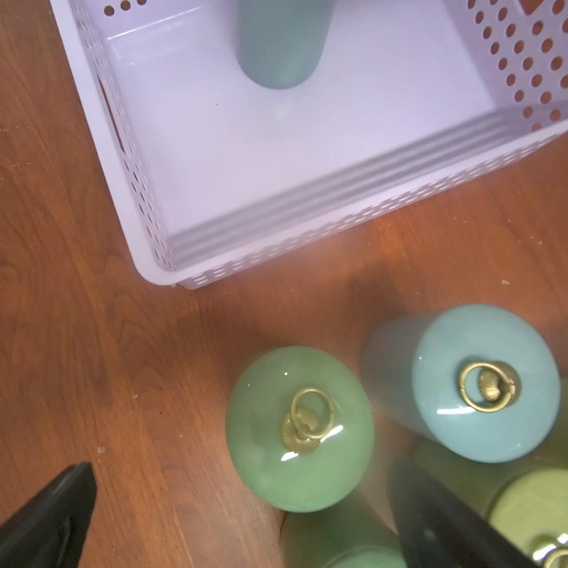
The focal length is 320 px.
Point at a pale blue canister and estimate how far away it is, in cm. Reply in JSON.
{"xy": [284, 28], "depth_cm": 23.1}
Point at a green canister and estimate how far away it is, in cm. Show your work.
Position in the image: (299, 421)
Edge pixels: (226, 429), (374, 429)
Size in the image = 374 − 226 = 148 px
Real size ≈ 7.8 cm
Depth = focal length × real size ÷ size in the image = 320 × 7.8 ÷ 148 = 16.9 cm
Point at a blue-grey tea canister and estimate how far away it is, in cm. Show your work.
Position in the image: (460, 368)
Edge pixels: (431, 438), (500, 308)
Size in the image = √((500 − 431)² + (438 − 308)²) = 147 px
Real size ≈ 7.7 cm
Depth = focal length × real size ÷ size in the image = 320 × 7.7 ÷ 147 = 16.8 cm
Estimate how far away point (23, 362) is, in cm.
25.5
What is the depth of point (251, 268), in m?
0.27
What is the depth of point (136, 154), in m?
0.26
